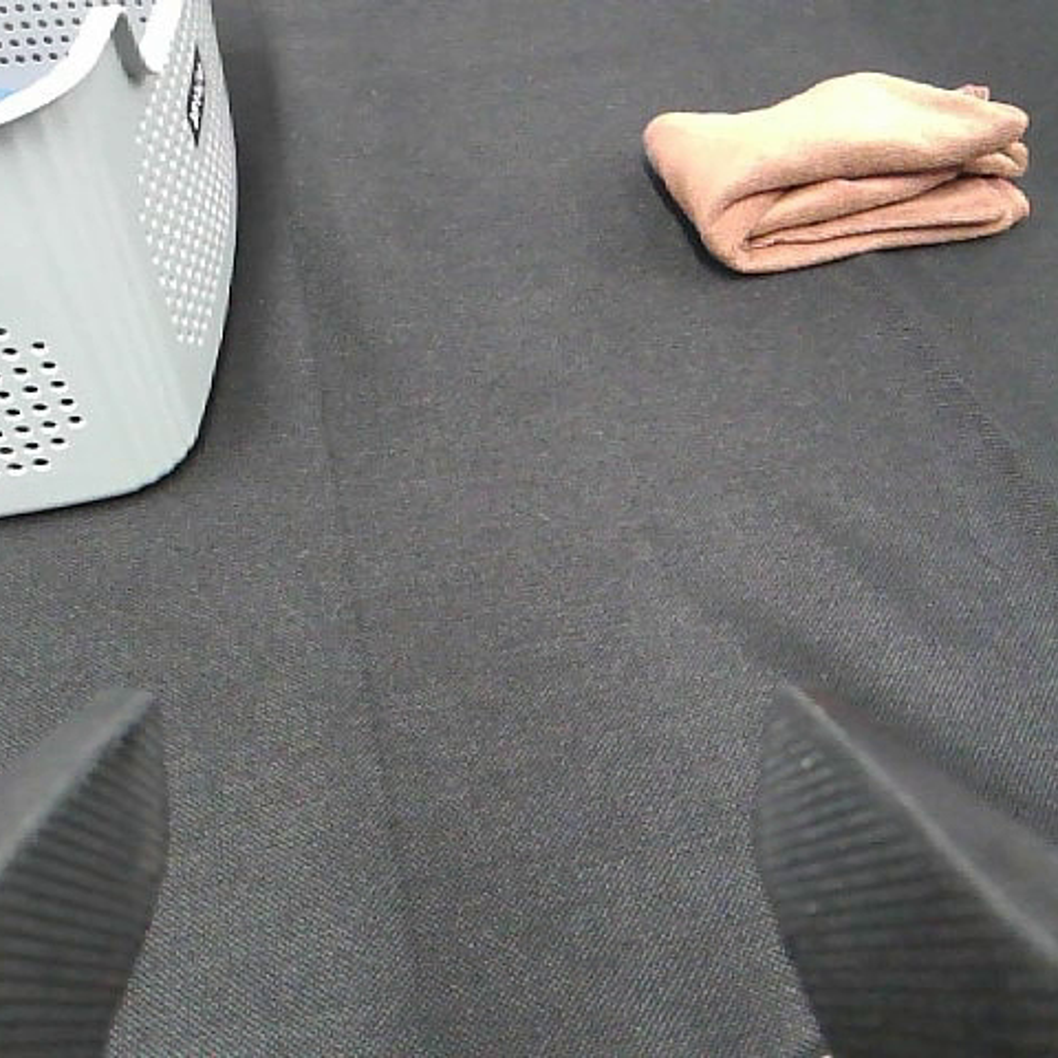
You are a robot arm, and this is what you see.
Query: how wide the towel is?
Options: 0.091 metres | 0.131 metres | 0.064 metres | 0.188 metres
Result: 0.091 metres
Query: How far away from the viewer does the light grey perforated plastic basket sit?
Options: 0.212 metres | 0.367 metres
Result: 0.367 metres
